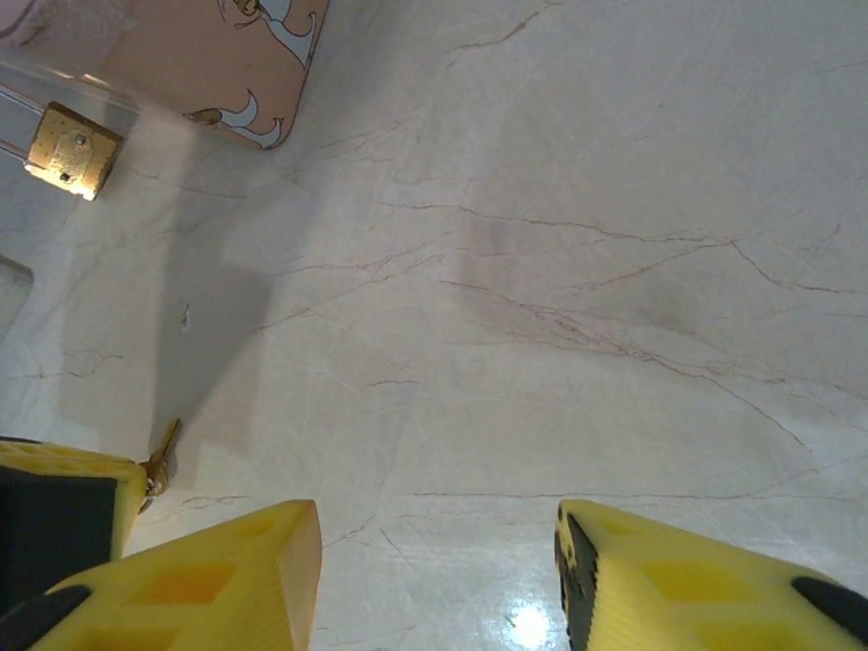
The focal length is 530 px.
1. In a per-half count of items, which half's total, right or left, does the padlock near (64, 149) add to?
Left
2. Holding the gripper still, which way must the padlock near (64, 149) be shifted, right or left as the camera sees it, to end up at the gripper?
Right
